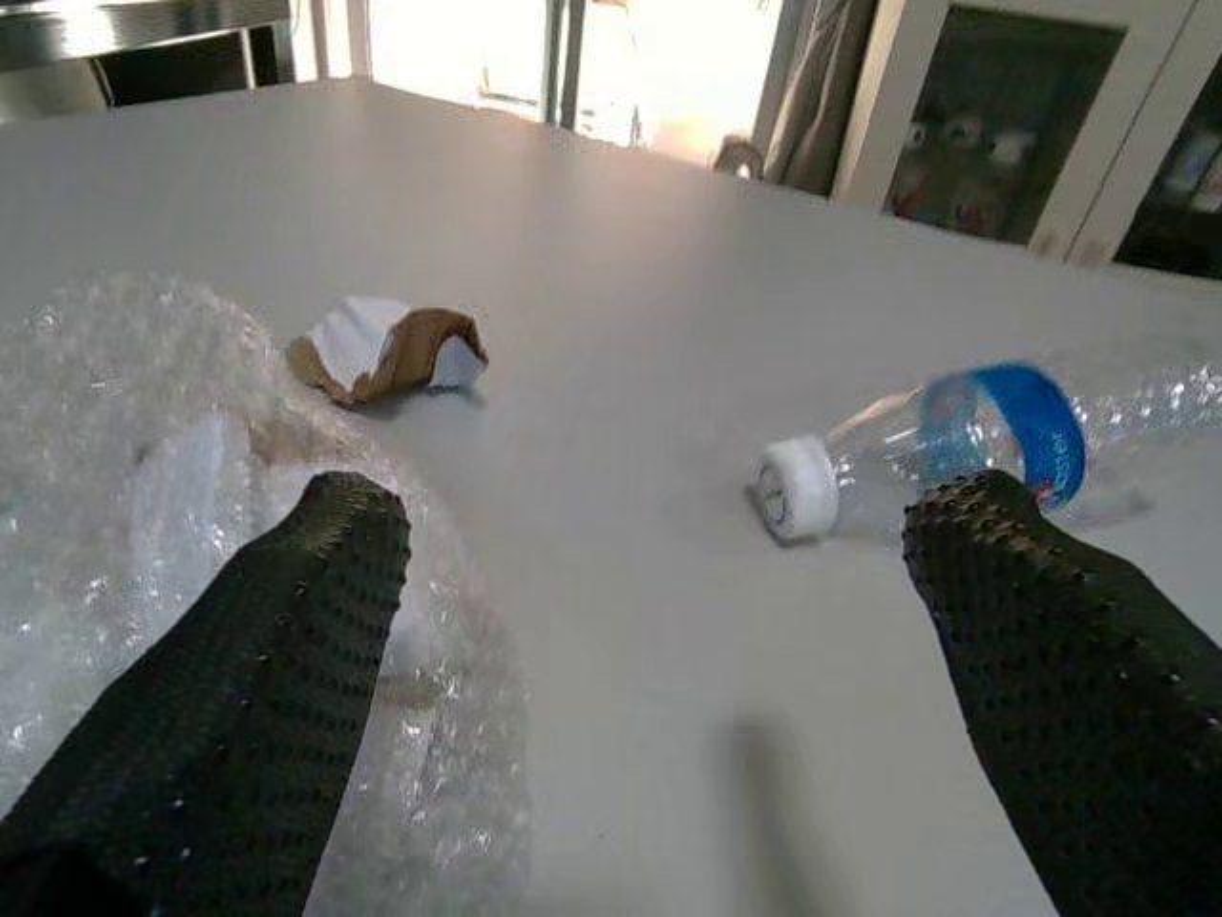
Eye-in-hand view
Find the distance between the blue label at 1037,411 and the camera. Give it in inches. Its depth is about 8.8in.
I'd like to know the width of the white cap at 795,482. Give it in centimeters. I'd say 2.6cm.
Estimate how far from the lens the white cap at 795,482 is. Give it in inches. 9.2in from the camera.
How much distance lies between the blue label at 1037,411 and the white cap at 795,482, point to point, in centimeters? It comes to 7.2cm.
